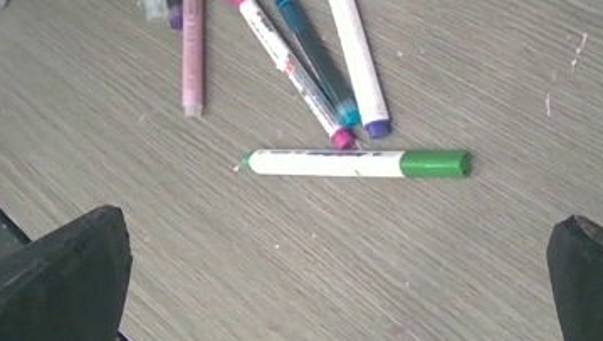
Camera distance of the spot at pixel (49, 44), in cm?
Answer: 49.1 centimetres
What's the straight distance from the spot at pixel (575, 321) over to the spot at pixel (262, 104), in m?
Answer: 0.281 metres
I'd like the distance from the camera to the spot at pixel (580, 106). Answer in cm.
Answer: 30.5 centimetres
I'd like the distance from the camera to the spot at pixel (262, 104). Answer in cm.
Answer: 39.5 centimetres
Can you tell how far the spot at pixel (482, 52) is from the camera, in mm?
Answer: 329 millimetres
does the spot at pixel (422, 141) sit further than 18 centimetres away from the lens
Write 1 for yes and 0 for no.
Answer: 1
